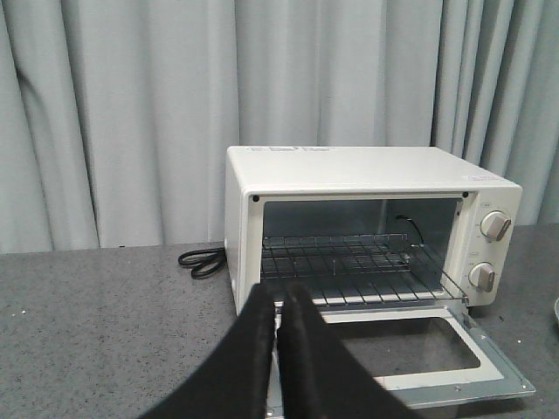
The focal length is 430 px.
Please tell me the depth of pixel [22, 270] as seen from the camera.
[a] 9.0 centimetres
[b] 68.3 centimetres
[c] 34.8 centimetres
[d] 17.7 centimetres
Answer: b
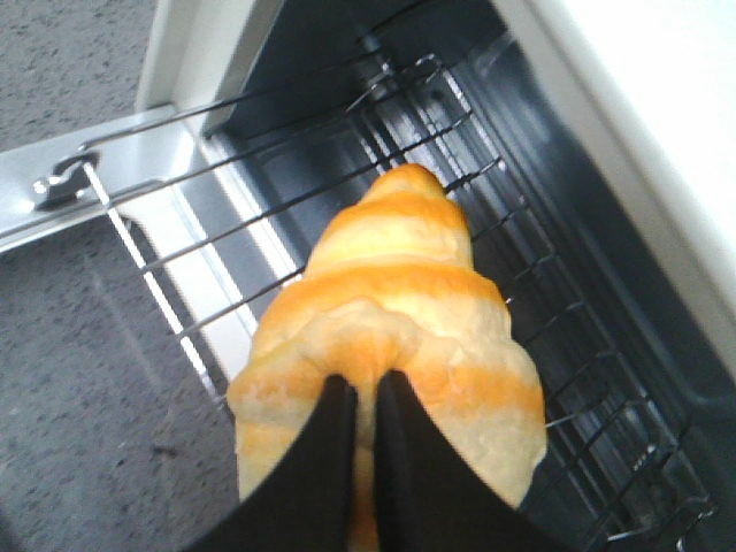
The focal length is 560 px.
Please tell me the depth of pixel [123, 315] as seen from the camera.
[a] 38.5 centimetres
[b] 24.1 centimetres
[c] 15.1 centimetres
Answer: b
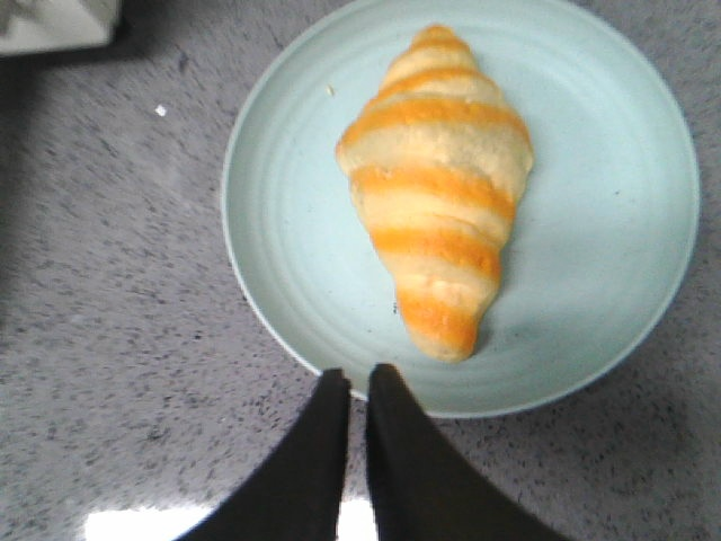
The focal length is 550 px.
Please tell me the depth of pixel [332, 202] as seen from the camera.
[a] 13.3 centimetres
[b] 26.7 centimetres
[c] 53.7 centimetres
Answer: b
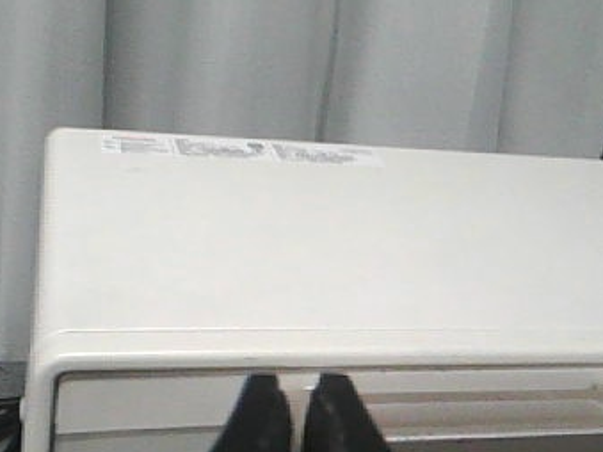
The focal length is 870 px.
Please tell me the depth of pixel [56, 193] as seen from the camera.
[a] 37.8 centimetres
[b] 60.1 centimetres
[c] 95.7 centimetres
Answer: a
